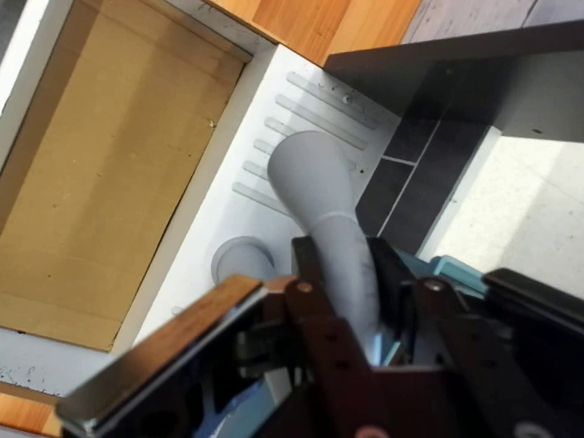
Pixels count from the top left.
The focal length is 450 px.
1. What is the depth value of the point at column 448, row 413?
3.4in
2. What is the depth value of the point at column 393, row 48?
10.2in
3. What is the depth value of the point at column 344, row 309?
5.8in
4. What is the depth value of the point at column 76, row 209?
15.6in
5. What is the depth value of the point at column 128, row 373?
3.5in
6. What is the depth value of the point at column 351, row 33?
13.5in
